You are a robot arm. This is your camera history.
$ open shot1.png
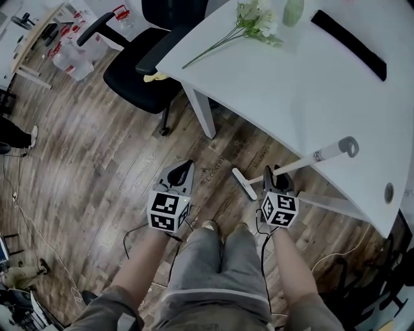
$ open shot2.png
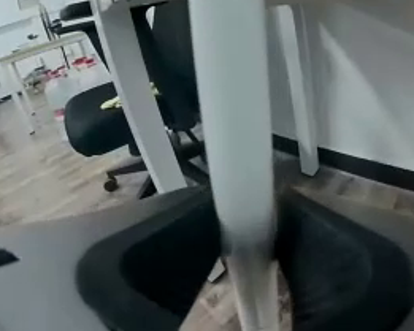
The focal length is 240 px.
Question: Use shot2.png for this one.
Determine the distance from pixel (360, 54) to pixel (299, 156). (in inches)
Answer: roughly 19.9 in

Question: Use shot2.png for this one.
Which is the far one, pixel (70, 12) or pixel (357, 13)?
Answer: I'd go with pixel (70, 12).

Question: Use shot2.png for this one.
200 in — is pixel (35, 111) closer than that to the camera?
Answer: Yes.

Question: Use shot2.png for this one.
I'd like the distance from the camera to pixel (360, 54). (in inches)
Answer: Looks like 21.4 in.

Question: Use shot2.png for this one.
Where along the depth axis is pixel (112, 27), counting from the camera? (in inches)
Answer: Depth: 12.9 in.

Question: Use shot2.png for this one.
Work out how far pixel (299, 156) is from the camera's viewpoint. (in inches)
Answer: About 38.2 in.

